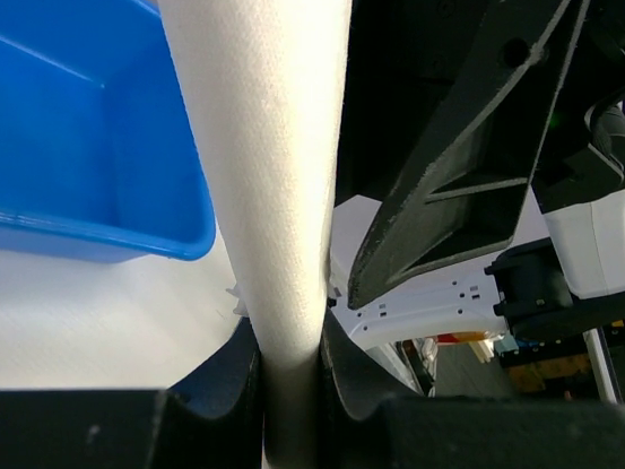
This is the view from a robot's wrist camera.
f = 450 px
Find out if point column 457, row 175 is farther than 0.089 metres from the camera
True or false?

True

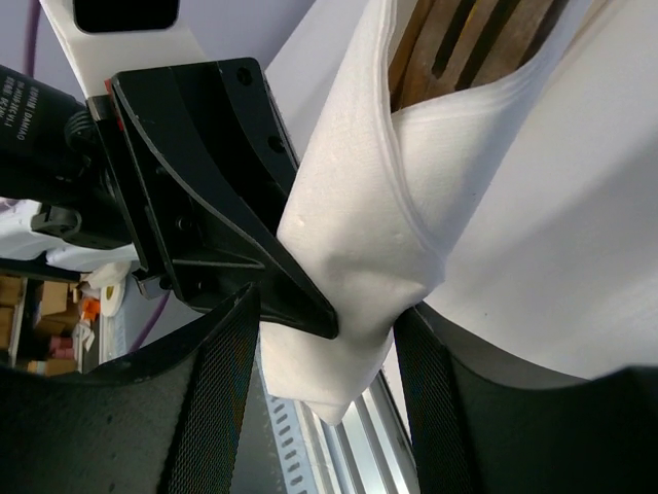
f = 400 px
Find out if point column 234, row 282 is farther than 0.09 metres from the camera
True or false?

True

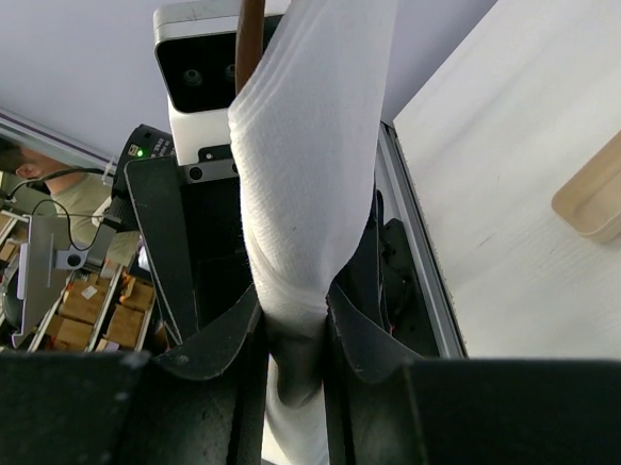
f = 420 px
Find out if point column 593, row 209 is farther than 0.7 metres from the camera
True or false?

False

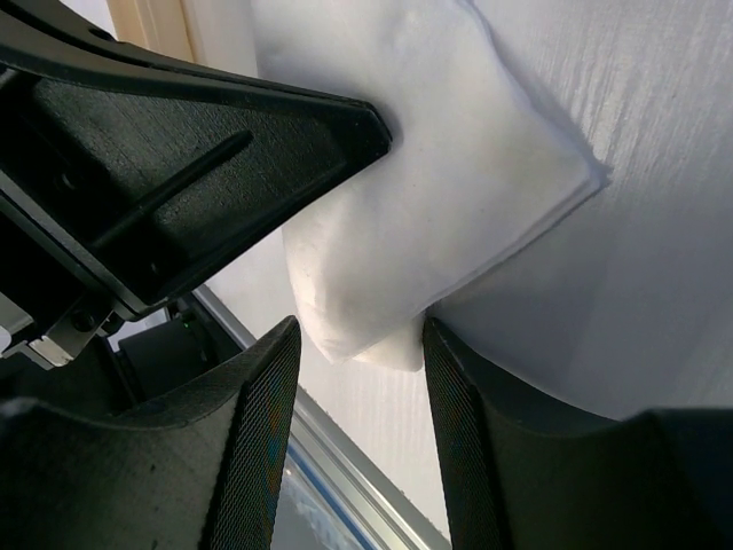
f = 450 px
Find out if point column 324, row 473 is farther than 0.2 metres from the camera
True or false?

True

